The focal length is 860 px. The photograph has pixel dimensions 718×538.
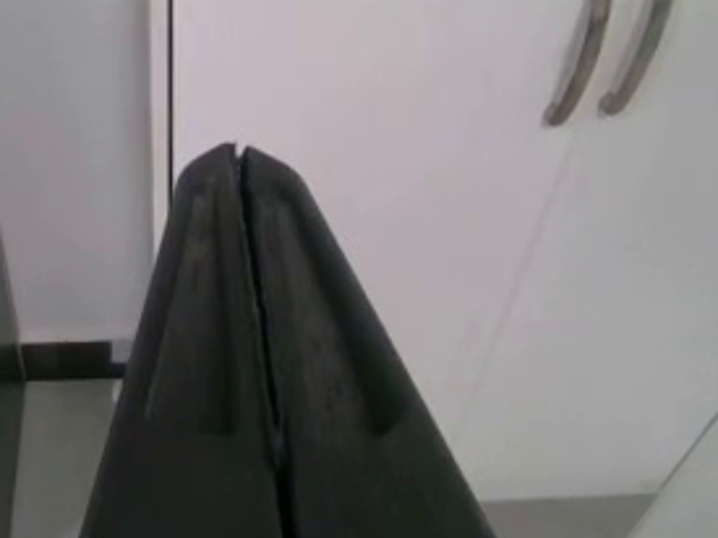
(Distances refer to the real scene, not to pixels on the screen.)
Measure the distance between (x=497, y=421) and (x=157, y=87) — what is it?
466mm

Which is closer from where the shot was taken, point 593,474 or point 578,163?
point 578,163

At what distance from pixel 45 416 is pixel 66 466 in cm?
7.7

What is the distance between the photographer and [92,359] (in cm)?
106.2

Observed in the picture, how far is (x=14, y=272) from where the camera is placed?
0.936 meters

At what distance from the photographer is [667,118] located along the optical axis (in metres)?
0.577

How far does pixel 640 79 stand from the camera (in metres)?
0.537

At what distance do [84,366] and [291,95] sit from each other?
687 millimetres

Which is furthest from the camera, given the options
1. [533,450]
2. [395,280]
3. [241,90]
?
[533,450]

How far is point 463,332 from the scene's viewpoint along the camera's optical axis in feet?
2.297

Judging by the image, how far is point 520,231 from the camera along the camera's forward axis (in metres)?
0.626

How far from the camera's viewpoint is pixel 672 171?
0.612m

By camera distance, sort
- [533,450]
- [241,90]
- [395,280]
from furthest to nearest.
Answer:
[533,450] → [395,280] → [241,90]

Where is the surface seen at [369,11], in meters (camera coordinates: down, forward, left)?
(-0.141, 0.473, -0.005)

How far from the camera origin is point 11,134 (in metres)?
0.801

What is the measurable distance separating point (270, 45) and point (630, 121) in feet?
0.771

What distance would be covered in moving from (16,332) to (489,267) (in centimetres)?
62.0

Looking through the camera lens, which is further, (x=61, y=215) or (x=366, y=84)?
(x=61, y=215)

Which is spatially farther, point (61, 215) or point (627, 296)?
point (61, 215)

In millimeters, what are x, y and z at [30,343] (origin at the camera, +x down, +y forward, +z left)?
(96, 1023, 410)

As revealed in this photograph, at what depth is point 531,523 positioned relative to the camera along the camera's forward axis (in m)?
0.996

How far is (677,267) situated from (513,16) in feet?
0.908

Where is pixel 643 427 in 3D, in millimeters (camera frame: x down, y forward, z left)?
(140, 854, -248)
